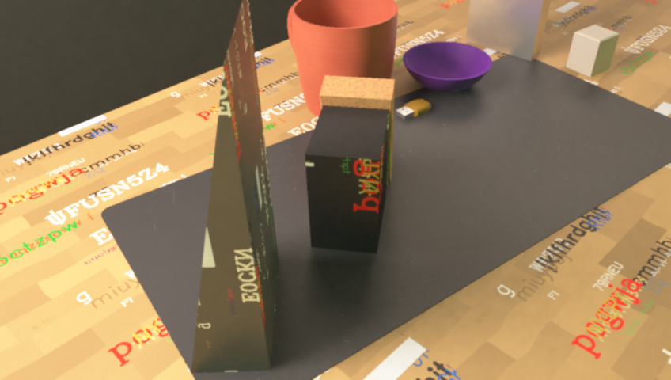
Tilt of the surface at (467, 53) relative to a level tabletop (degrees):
60
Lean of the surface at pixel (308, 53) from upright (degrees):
2
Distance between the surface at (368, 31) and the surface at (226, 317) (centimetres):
26.9
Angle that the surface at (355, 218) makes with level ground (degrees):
90
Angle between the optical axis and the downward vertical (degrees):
52
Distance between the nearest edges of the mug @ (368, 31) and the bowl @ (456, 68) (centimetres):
2.0
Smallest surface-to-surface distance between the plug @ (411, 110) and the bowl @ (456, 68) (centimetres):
1.7
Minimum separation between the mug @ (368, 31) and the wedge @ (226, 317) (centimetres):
17.0
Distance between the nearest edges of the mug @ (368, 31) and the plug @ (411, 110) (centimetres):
1.4
